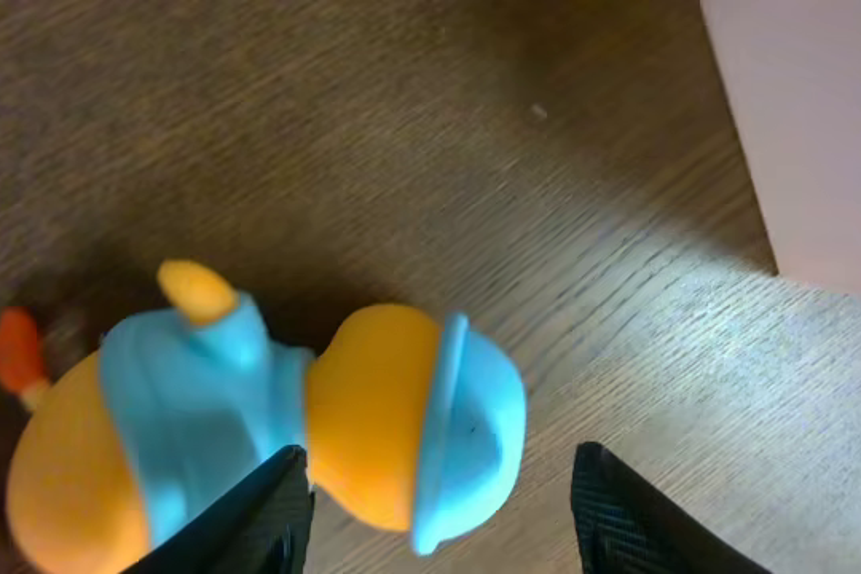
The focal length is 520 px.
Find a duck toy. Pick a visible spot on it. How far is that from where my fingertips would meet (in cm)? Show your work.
Where the fingertips would meet: at (441, 471), depth ≈ 9.5 cm
Duck toy: at (195, 396), depth ≈ 10.0 cm
Forward = object depth − fingertip depth = 10.0 − 9.5 = 0.5 cm
Right of the fingertips ≈ -4.8 cm
Down from the fingertips ≈ -1.3 cm
Distance = √(forward² + right² + down²) = √(0.5² + (-4.8)² + (-1.3)²) = 5.0 cm
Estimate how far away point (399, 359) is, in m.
0.111
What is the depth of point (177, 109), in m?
0.123
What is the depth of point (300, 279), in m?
0.138
